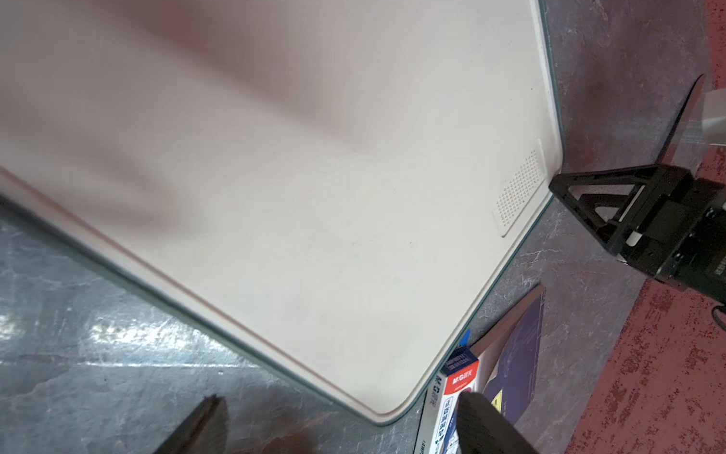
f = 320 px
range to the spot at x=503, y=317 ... 347 mm.
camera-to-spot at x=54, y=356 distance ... 118 mm.
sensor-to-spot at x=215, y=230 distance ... 140 mm.
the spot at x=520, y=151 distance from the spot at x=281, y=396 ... 245 mm.
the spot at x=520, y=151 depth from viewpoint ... 269 mm.
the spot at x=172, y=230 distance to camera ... 131 mm.
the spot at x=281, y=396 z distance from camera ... 192 mm.
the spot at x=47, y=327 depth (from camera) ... 114 mm.
